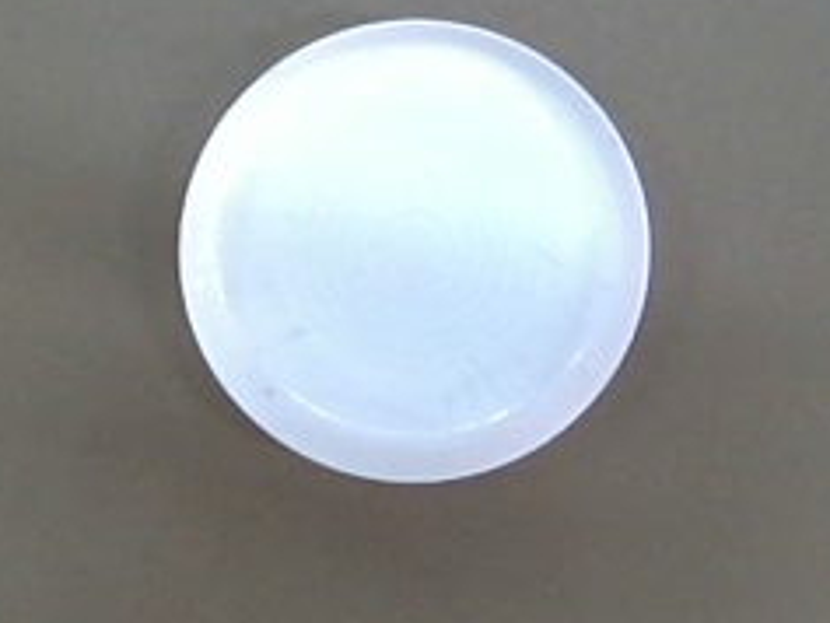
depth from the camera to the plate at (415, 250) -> 54.9 centimeters.
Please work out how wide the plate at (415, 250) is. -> 18.6 centimeters.
